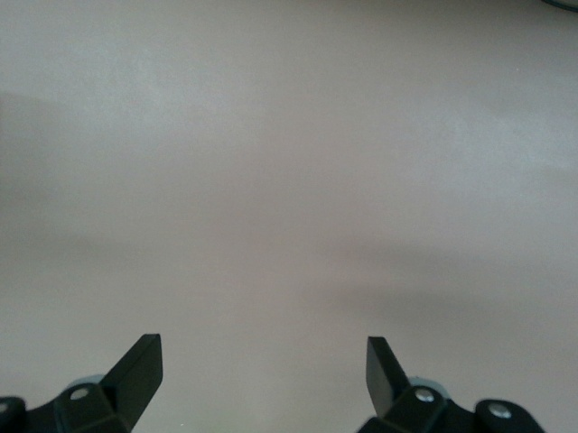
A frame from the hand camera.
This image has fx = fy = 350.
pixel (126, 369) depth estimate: 12.0 cm
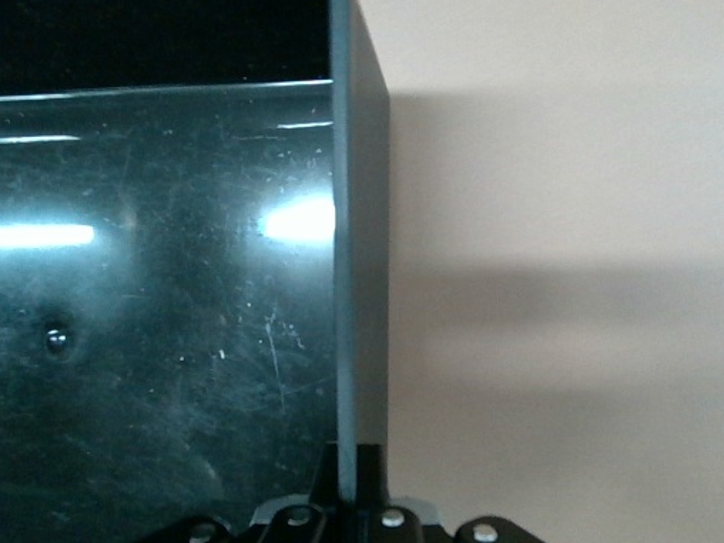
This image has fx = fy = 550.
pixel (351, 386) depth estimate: 13.3 cm
